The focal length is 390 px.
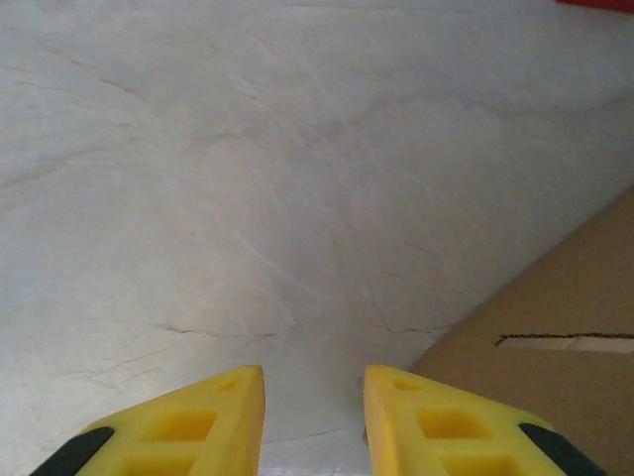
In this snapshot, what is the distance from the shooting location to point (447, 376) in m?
0.157

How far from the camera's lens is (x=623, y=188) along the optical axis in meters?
0.232

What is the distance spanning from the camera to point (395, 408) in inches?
2.72

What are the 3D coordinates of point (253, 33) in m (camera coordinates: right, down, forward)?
(-0.026, -0.093, 0.174)

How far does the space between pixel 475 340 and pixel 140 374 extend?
14.5cm

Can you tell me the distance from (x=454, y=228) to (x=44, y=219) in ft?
0.609

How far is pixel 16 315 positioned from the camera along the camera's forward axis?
149 millimetres

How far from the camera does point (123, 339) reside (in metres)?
0.159

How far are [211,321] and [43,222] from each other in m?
0.077

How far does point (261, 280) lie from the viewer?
0.174 m

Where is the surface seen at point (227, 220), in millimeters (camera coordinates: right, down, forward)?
(-37, -8, 171)

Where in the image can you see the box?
(555, 328)

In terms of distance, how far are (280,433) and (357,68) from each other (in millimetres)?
175

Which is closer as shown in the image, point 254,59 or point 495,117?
point 254,59

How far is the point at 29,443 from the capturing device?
0.491 feet

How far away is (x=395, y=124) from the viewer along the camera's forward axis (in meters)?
0.192

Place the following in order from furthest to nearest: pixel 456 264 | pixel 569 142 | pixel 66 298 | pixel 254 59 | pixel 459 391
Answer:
pixel 569 142
pixel 456 264
pixel 254 59
pixel 66 298
pixel 459 391

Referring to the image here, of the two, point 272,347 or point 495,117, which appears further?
point 495,117
